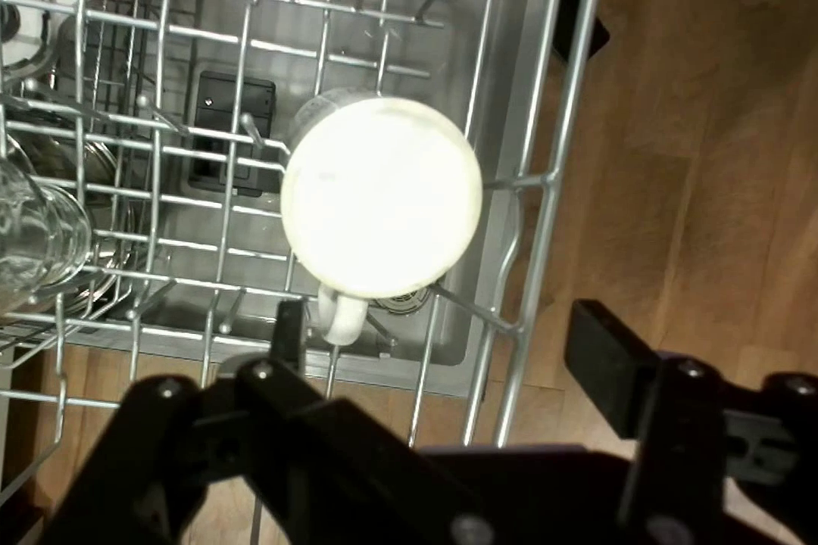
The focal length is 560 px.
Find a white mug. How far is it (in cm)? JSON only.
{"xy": [383, 182], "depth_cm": 21.5}
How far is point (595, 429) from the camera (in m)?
0.987
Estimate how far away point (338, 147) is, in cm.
21.0
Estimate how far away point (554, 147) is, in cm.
18.4
